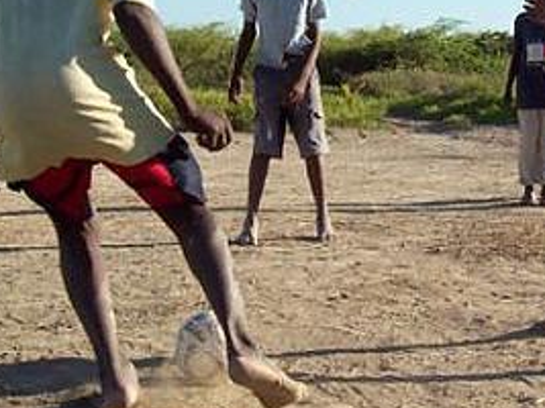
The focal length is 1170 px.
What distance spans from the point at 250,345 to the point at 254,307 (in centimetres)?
174

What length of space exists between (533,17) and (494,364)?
4.36 feet

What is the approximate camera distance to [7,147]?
11.4 feet

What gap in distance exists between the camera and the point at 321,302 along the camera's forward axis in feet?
17.5

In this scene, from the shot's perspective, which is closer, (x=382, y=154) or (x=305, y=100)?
(x=305, y=100)

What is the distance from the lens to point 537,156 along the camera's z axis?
8873 mm

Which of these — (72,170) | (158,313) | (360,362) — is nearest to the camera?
(72,170)

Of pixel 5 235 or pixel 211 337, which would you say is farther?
pixel 5 235

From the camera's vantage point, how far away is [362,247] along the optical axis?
22.6 feet

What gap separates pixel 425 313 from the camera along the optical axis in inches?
201

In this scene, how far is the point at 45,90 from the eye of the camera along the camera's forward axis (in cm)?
329

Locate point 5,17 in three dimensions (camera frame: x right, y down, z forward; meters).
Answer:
(-0.75, -0.53, 3.36)

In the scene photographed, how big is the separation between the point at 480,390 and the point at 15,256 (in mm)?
3583

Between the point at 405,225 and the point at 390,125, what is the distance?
38.5 feet

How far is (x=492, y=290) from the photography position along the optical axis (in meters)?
5.60

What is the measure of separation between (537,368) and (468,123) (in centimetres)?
1579

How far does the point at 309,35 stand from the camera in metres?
6.80

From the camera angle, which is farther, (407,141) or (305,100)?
(407,141)

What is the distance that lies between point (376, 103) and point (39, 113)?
2061cm

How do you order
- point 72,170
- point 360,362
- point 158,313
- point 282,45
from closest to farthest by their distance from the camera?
1. point 72,170
2. point 360,362
3. point 158,313
4. point 282,45

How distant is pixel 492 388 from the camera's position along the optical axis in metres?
3.94

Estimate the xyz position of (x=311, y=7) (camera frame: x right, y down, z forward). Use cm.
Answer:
(22, -114, 679)

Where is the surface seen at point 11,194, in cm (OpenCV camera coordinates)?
(-213, -8, 993)
